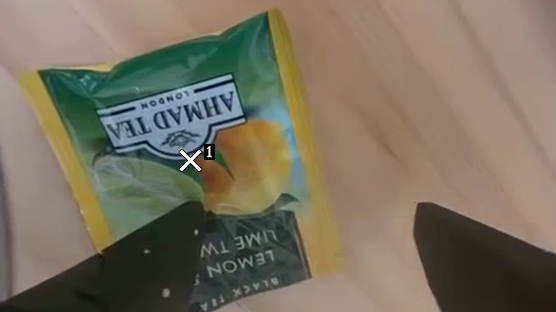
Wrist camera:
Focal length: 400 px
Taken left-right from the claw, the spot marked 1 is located 3 cm to the left.
